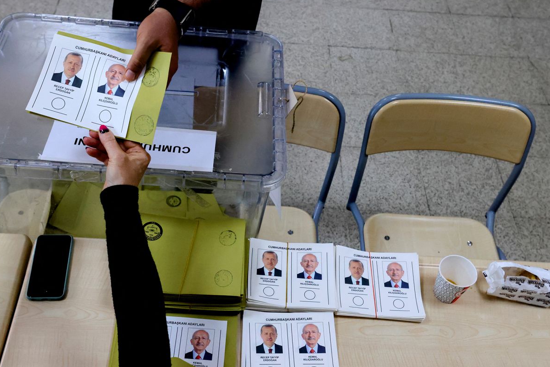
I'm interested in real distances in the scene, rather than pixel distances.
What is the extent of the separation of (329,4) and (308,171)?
4.15 ft

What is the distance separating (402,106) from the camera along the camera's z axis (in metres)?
1.35

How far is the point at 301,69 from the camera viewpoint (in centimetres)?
254

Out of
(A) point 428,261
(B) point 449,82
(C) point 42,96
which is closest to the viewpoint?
(C) point 42,96

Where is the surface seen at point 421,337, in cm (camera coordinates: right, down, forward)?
(32, 34, 102)

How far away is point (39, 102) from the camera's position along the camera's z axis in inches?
35.9

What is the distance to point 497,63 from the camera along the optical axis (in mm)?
2739

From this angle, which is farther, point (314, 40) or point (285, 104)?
point (314, 40)

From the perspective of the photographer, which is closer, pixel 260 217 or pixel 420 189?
pixel 260 217

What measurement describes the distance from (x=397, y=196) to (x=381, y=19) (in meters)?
1.27

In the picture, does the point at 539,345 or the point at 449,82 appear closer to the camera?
the point at 539,345

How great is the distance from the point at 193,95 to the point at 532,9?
2847 mm

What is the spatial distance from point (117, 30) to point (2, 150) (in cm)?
45

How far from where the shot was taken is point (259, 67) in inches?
48.5

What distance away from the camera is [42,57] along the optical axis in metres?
1.12

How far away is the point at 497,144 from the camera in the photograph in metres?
1.44

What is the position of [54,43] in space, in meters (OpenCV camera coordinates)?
(-0.46, -0.29, 0.98)

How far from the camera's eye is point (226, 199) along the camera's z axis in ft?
3.59

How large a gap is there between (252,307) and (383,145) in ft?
2.26

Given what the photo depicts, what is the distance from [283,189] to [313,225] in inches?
27.9

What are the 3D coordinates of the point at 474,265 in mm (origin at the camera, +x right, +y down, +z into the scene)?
(471, 193, 1105)

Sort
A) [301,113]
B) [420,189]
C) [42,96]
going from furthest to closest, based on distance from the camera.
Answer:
[420,189] → [301,113] → [42,96]

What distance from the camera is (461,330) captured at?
1034 millimetres
